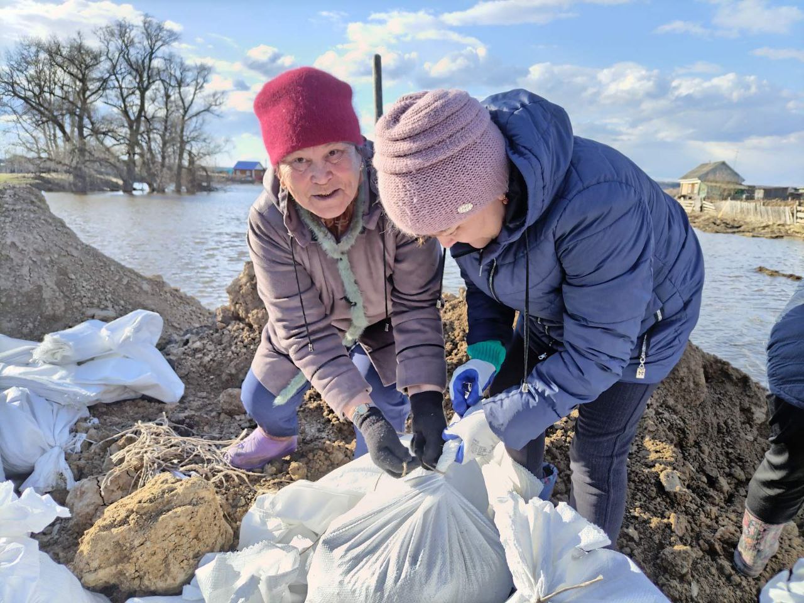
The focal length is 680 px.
Input: What is the depth value of point [783, 339] (meters)?
Output: 1.32 m
Input: Which is further into the scene, the drawstring cord at [527, 310] or point [396, 284]?
Output: point [396, 284]
Input: For this image, determine the depth of the white sandbag at [294, 512]. (in meters)
Output: 1.31 m
Input: 0.51 m: is the dry clay lump at [154, 537] farther than that from the camera? (yes/no)
Output: yes
Input: Which is closer to the camera if you compare point [586, 387] and the black glove at [428, 427]?
Output: point [586, 387]
Input: How far off is the blue trousers at [588, 441] from whoever took this picture (meters)?
Output: 1.28 m
